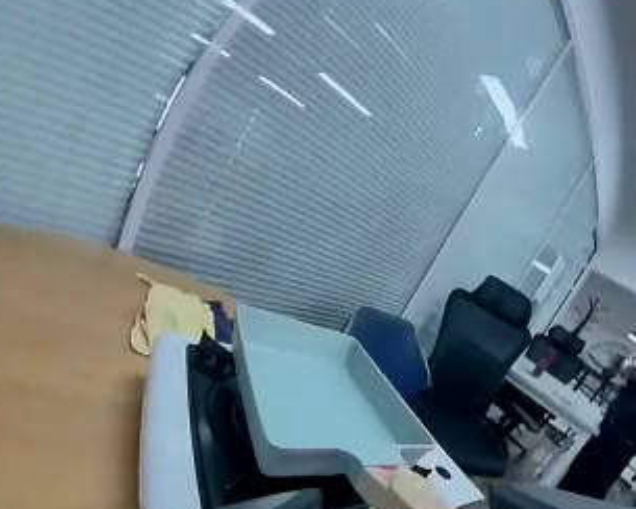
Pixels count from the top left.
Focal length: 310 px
Which is closer to where the photo was taken from, pixel [234, 355] or pixel [614, 305]?
Pixel [234, 355]
Is it more than 90 inches from the camera to pixel [495, 103]?
No
How far is pixel [416, 111] from where the picture was taken?
37.4 inches
